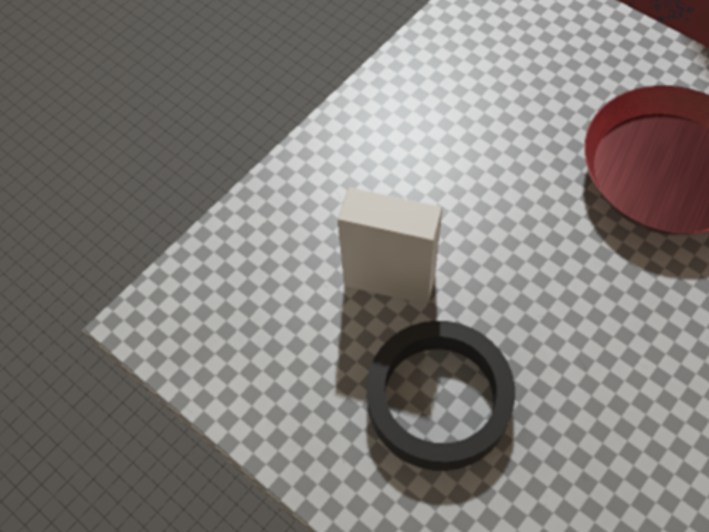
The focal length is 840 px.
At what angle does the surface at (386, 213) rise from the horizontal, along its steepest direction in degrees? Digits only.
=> 0
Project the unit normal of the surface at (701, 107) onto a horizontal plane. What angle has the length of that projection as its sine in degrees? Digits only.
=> 62
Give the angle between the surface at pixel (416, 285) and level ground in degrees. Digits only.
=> 90
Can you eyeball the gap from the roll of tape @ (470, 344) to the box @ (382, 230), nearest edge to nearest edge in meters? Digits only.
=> 0.023
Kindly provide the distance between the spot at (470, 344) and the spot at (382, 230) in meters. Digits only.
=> 0.106
